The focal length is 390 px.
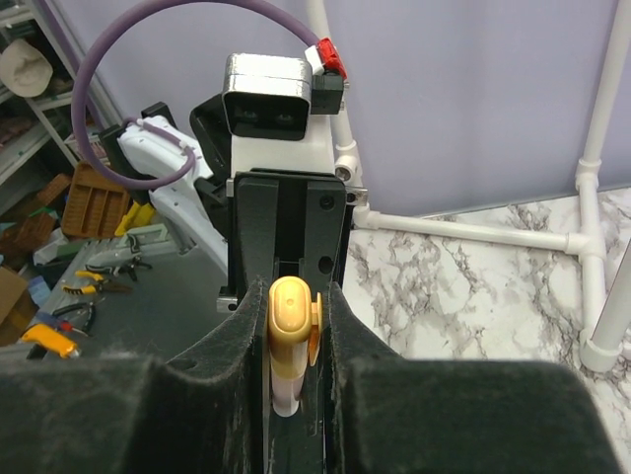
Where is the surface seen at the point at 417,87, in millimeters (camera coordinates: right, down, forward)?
(156, -240, 606)

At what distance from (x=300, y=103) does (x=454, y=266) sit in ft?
1.652

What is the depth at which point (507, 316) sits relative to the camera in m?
0.533

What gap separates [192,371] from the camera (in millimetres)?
69

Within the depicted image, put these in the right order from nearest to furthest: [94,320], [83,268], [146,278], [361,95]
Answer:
1. [361,95]
2. [94,320]
3. [146,278]
4. [83,268]

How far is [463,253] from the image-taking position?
2.079 ft

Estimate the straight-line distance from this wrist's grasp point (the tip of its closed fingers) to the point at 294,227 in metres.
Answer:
0.071

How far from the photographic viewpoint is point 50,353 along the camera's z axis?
26.03 inches

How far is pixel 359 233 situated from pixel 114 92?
47.2 centimetres

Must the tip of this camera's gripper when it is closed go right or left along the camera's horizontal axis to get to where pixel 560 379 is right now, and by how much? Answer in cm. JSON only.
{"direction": "right", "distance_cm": 2.7}

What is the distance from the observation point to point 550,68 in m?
0.579

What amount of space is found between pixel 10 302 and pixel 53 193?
2.124 ft

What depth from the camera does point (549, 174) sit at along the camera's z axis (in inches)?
27.60

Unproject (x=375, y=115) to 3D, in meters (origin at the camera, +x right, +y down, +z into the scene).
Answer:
(0.093, -0.206, 0.638)

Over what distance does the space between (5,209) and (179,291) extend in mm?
2328

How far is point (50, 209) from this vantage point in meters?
2.225

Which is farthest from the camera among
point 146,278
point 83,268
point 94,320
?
point 83,268

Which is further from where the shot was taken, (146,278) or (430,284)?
(146,278)

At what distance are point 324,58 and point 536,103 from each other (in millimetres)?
560

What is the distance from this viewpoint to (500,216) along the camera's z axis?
0.677 metres

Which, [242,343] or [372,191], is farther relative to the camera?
[372,191]

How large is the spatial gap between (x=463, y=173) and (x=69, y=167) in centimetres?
258.4

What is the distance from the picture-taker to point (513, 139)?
25.94 inches

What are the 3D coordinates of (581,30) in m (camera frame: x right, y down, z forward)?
(0.373, -0.298, 0.543)

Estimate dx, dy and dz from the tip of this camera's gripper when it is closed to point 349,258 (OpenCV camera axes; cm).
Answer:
(6.1, 1.3, 53.7)

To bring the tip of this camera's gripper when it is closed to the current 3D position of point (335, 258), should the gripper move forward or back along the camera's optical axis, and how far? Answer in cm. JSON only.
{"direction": "forward", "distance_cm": 5.4}

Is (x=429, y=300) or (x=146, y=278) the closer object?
(x=429, y=300)
